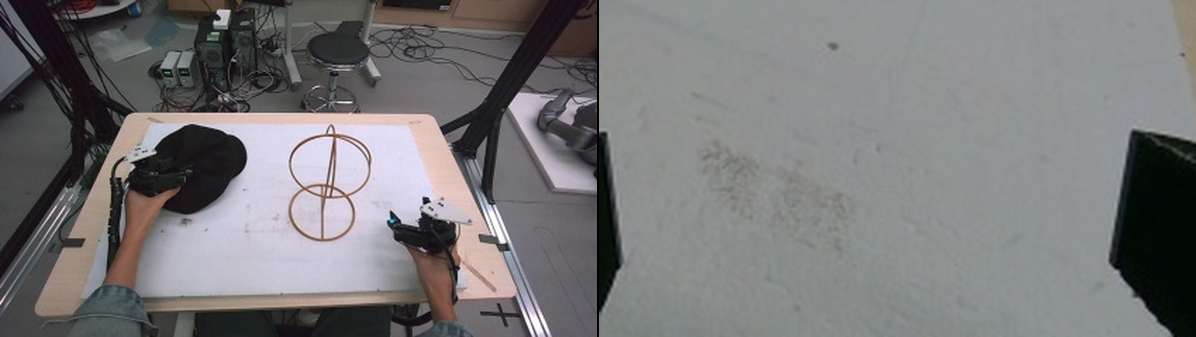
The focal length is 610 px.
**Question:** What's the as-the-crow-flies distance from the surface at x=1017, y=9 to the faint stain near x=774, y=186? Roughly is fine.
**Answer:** About 172 mm apart.

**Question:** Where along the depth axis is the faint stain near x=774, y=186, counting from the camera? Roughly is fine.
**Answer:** Depth: 191 mm.

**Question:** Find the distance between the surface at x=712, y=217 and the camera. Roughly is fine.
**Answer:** Its depth is about 177 mm.

